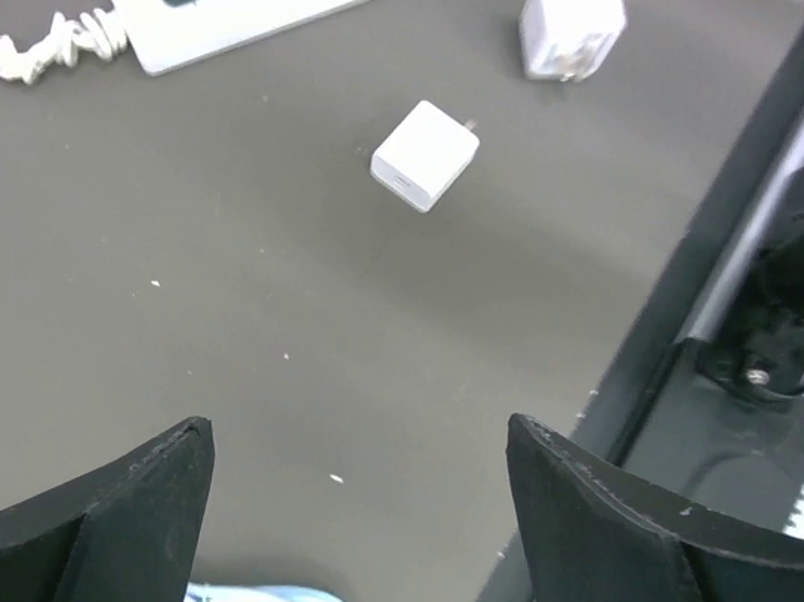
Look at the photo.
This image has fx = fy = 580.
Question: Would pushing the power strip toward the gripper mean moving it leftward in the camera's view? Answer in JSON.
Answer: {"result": "no"}

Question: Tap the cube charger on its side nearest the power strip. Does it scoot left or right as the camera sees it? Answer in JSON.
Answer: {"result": "right"}

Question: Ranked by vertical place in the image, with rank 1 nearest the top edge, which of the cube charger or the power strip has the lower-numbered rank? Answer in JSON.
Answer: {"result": "the power strip"}

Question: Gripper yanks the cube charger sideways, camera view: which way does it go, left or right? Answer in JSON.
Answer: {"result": "left"}

